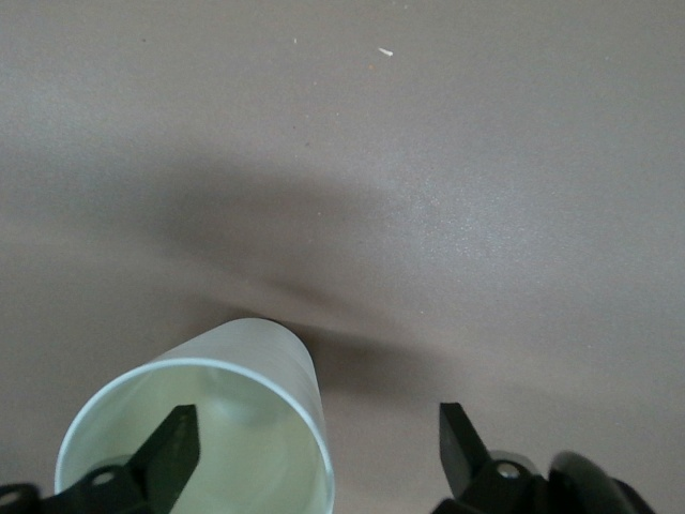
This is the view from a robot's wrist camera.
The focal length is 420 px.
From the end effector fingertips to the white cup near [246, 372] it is 6.0 cm.
